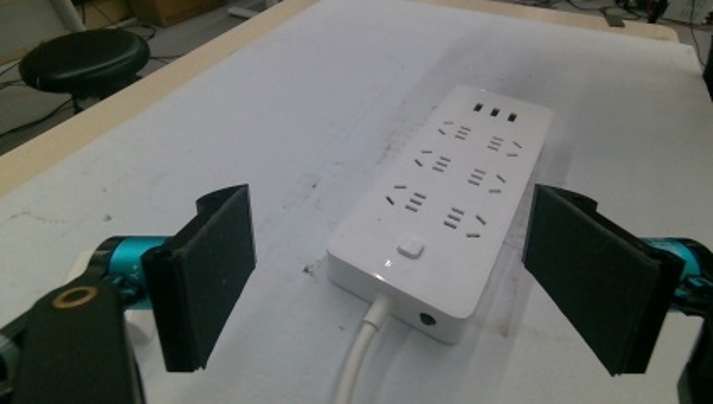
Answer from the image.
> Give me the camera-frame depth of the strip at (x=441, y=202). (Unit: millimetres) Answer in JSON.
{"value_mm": 227}
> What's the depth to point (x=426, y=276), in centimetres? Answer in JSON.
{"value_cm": 19.0}
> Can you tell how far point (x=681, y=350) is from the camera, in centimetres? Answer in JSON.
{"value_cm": 19.2}
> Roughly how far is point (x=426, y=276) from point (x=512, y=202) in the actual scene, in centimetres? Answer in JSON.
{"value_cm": 8.1}
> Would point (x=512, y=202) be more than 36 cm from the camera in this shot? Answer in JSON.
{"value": false}
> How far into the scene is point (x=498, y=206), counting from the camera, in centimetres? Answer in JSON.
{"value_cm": 22.5}
